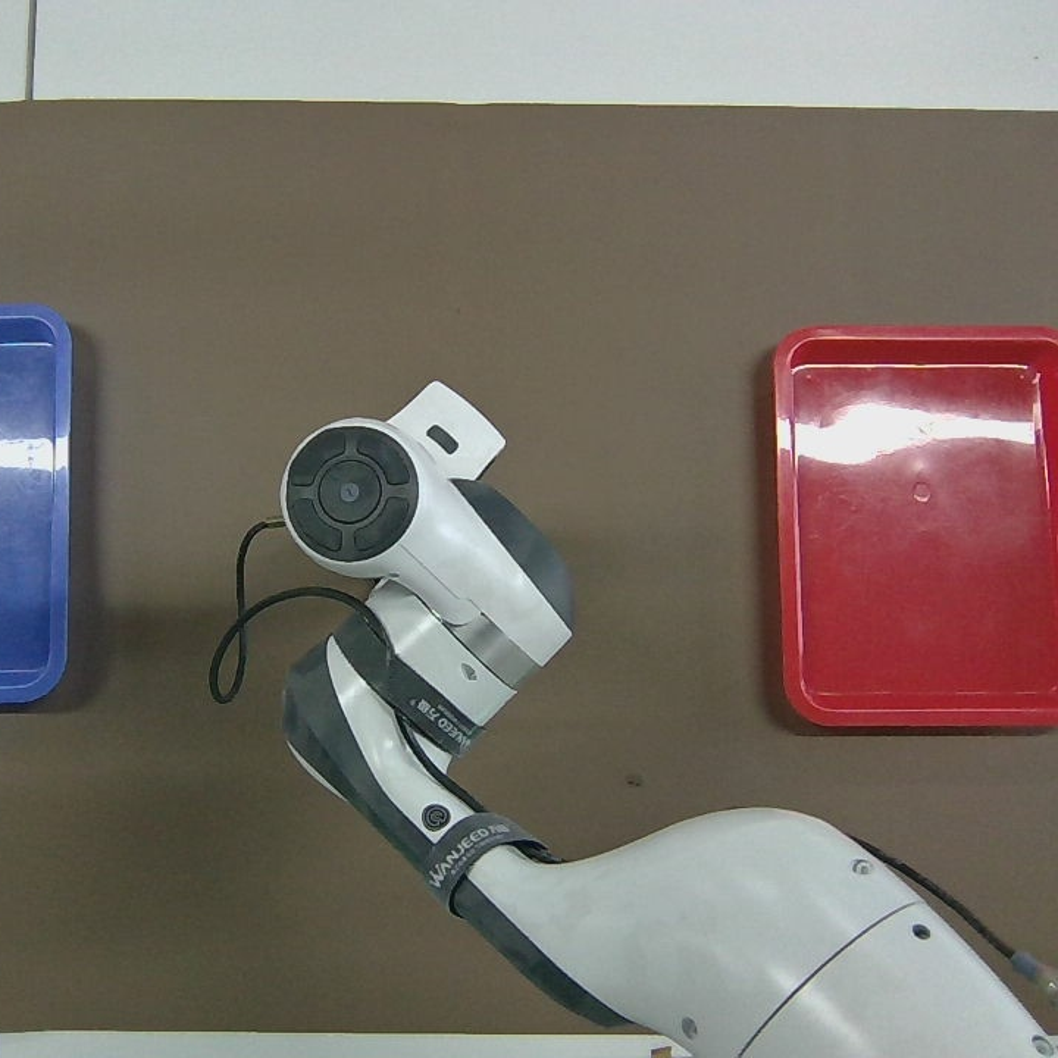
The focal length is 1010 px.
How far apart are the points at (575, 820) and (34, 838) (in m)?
0.44
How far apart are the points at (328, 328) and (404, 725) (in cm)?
46.0
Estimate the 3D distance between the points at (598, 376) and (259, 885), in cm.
51.3
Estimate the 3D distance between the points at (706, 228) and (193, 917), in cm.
72.9
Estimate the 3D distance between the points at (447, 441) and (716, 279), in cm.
37.9
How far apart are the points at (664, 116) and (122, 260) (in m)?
0.50
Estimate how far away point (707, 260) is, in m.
0.89
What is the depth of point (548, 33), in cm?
91.6
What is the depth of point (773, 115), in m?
0.90
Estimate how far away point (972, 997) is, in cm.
35.6
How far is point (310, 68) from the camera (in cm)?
90.9
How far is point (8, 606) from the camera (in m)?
0.85
